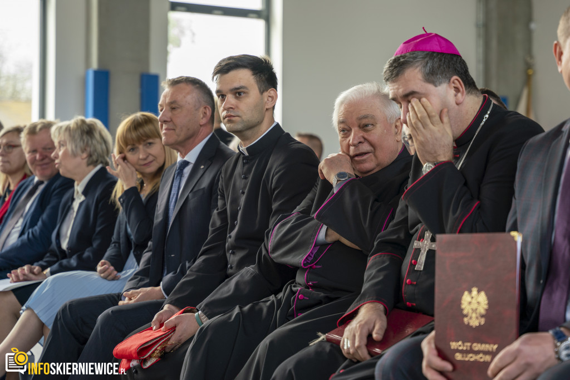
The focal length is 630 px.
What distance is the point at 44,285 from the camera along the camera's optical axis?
12.5 ft

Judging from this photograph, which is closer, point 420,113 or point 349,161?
point 420,113

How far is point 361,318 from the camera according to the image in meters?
2.07

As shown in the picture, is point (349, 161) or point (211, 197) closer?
point (349, 161)

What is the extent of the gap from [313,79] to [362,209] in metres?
6.88

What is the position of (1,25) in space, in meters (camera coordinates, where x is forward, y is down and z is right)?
(8.12, -2.11, -3.65)

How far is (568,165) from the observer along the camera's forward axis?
1712 millimetres

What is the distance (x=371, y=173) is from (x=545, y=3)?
28.5 feet

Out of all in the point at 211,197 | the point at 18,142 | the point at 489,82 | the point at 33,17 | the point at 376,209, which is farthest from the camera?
the point at 489,82

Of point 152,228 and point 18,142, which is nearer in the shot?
point 152,228

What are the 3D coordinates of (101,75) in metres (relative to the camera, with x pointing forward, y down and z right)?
(7.73, -1.40, -2.26)

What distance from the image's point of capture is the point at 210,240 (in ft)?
11.0

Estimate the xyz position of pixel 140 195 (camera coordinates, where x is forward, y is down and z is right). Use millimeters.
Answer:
(4074, 34, -934)

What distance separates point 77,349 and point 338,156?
1851mm

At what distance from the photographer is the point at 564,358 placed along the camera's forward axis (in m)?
1.51

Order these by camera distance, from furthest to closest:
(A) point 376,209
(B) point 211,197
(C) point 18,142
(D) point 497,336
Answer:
(C) point 18,142 > (B) point 211,197 > (A) point 376,209 > (D) point 497,336

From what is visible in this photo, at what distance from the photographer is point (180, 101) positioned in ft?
12.7

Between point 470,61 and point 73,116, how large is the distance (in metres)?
6.05

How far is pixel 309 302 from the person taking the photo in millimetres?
2518

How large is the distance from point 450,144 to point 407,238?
1.43ft

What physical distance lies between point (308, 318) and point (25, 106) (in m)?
7.02

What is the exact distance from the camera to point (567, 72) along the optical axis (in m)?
1.71

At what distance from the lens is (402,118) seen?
7.13 feet
